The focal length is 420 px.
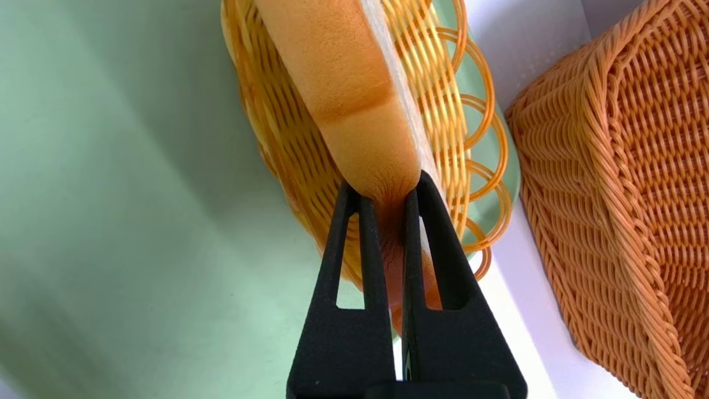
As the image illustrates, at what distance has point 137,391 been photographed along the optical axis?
0.527 ft

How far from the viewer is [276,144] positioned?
15.7 cm

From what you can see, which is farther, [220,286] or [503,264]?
[503,264]

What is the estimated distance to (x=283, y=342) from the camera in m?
0.195

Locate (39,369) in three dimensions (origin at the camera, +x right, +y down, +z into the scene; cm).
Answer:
(-11.1, 6.0, 14.3)

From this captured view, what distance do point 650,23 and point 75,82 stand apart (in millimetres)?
271

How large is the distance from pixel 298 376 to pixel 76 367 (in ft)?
0.418

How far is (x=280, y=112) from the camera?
0.502ft

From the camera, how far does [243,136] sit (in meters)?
0.183

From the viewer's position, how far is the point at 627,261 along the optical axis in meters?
0.221

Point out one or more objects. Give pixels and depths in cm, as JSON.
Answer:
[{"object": "thick bread slice", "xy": [330, 73], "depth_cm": 9.5}]

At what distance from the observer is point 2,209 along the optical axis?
0.446 ft

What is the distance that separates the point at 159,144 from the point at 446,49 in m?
0.133

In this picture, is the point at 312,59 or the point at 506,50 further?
the point at 506,50

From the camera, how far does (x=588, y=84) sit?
192mm

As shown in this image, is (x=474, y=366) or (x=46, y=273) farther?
(x=46, y=273)

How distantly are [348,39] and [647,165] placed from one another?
36.2 cm

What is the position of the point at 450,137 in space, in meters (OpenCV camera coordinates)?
(0.046, -0.030, 0.201)
